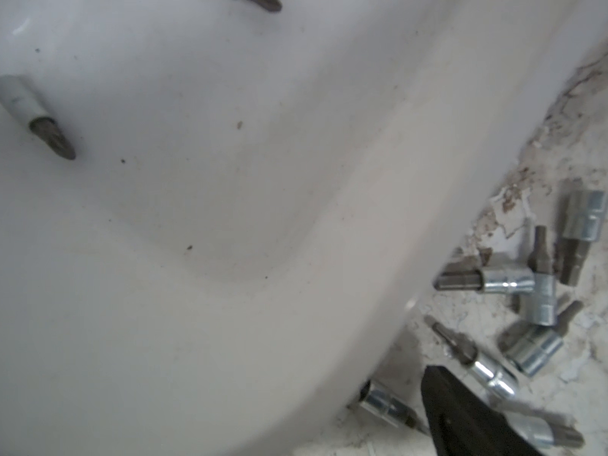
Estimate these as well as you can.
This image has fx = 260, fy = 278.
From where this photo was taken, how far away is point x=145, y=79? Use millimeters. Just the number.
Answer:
102
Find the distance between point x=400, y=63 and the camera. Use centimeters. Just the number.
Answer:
10.0
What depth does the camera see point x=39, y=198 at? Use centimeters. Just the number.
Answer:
10.6
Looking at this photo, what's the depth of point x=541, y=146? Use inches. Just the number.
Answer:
3.9
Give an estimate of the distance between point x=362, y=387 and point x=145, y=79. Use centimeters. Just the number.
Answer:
14.3
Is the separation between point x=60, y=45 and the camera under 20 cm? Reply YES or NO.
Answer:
YES
